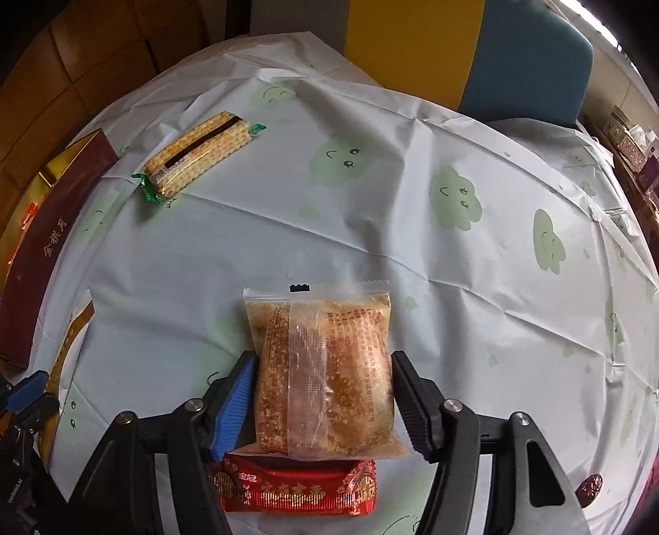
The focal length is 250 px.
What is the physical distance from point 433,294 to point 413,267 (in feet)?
0.062

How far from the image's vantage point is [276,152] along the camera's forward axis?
0.574 feet

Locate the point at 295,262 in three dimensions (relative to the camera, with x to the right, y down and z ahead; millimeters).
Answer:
(-15, -14, 139)

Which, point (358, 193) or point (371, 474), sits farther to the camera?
point (358, 193)

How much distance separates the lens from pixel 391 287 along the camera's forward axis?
0.133 m

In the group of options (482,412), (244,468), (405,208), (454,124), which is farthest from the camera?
(454,124)

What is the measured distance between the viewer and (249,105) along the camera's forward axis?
0.200 m

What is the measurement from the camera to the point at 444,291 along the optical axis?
0.133 m

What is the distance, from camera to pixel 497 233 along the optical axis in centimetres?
14.9

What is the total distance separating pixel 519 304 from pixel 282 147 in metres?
0.206

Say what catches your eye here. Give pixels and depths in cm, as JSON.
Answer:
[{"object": "red foil packet", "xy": [295, 485], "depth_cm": 8.2}]

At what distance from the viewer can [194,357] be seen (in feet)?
0.386

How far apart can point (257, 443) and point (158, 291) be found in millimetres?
104

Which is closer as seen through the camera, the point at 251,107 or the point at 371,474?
the point at 371,474

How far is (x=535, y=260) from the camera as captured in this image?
141mm

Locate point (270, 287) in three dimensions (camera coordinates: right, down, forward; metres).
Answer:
(-0.028, 0.000, 0.133)

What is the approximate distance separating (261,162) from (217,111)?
100 mm

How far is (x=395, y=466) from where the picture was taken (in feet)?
0.319
